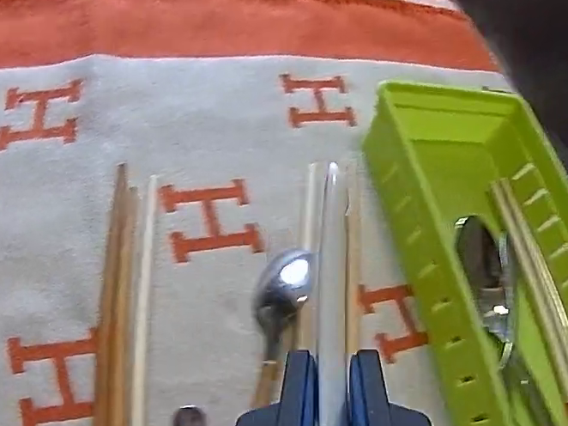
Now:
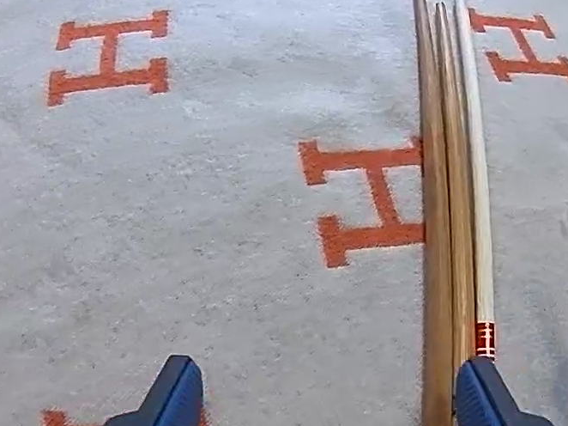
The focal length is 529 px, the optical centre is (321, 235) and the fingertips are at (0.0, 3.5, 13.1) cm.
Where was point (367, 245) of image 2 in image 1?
[51, 420]
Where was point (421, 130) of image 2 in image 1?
[98, 321]
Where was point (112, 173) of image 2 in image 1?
out of view
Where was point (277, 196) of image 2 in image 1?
out of view
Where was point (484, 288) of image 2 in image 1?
out of view
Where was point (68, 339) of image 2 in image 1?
out of view
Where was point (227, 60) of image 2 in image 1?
out of view
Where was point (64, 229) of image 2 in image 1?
out of view
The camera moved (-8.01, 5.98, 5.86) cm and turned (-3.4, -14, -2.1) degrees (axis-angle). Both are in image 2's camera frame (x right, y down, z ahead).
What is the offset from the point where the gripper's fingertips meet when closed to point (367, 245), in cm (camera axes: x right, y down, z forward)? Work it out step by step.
In image 1: (51, 420)
Lens distortion: too large to triangulate
Estimated depth ≈ 16.1 cm
Right of the camera = (x - centre x) · depth / focal length = (367 - 321) · 16.1 / 529 = 1.4 cm
Down from the camera = (y - centre y) · depth / focal length = (245 - 235) · 16.1 / 529 = 0.3 cm
Offset = (right, down, depth) - fingertips = (1.4, 0.3, 16.1) - (0.0, 3.5, 13.1) = (1.4, -3.2, 3.0) cm
Between the fingers? no
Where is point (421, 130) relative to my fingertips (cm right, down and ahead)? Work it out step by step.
In image 1: (98, 321)
Lens distortion: too large to triangulate
Estimated depth ≈ 18.3 cm
Right of the camera ≈ 3.6 cm
Down from the camera ≈ -3.7 cm
Offset = (right, down, depth) - fingertips = (3.6, -3.7, 18.3) - (0.0, 3.5, 13.1) = (3.6, -7.2, 5.2) cm
Between the fingers? no
